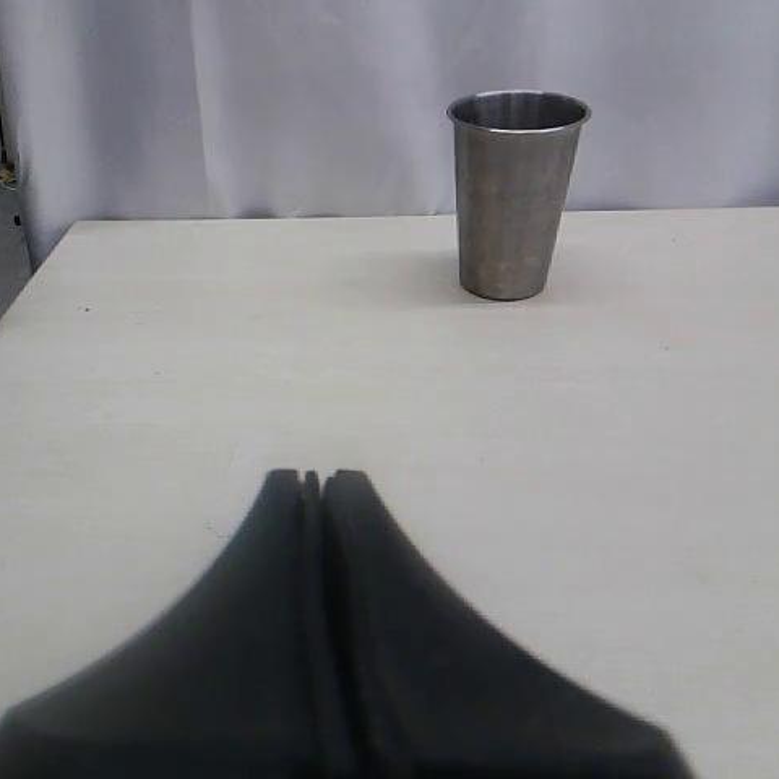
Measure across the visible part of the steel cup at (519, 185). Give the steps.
Physical size ≈ 14.1 cm
Edge pixels: (519, 91), (519, 299)
Size in the image = 299 - 91 = 208 px
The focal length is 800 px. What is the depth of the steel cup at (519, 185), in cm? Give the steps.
Distance = focal length × physical size / size in the image = 800 × 14.1 / 208 = 54.2 cm
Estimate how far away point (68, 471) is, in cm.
41.8
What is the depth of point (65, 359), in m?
0.512
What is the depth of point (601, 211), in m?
0.679
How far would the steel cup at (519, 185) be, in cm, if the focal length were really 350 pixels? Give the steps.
Distance = focal length × physical size / size in the image = 350 × 14.1 / 208 = 23.7 cm
